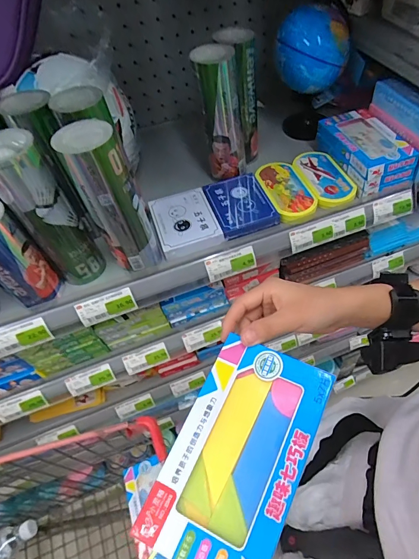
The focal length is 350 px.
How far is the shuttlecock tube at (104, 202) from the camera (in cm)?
46.0
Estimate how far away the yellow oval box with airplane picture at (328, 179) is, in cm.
63.7
